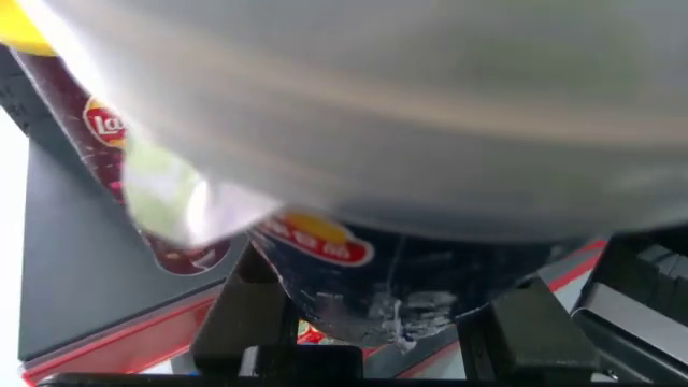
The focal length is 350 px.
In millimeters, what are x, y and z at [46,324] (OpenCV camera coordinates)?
(-209, 89, 244)

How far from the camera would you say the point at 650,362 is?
41.0 cm

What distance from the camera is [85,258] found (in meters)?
0.28

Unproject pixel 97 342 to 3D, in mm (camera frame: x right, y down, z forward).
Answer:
(-171, 101, 241)

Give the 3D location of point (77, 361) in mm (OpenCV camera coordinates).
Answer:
(-180, 111, 235)

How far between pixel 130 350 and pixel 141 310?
29 mm

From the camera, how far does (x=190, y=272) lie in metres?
0.28

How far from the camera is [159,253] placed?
0.888ft

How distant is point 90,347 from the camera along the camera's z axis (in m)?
0.24

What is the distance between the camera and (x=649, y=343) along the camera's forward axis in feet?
1.36

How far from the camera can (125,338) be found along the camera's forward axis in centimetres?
24.8

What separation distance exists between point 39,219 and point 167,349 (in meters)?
0.16

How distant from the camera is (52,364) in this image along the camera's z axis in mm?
229

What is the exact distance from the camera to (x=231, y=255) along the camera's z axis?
0.972ft
